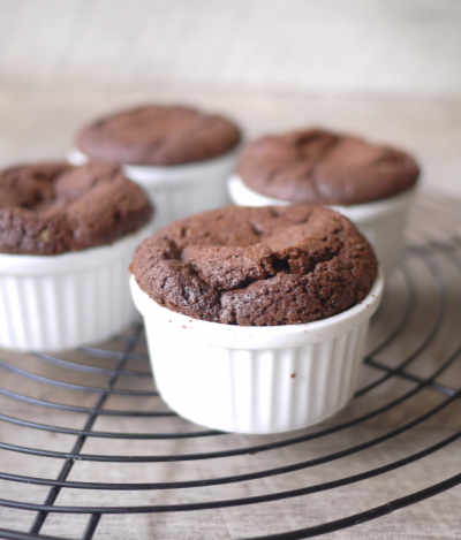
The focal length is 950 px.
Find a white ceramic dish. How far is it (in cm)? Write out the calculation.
Position in the image: (255, 367)
Opposite edges: (153, 367), (359, 367)
Apparent span = 359 - 153 = 206 px
Physical span: about 7.5 cm
Distance from the camera = focal length * physical span / apparent span = 950 * 7.5 / 206 = 34.6 cm
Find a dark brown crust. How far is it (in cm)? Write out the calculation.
Position in the image: (257, 265)
Opposite edges: (130, 267), (375, 263)
Apparent span = sqrt((375 - 130)^2 + (267 - 263)^2) = 245 px
Physical span: about 8.8 cm
Distance from the camera = focal length * physical span / apparent span = 950 * 8.8 / 245 = 34.1 cm
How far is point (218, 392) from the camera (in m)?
0.346
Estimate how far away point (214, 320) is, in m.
0.334
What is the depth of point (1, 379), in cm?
40.6
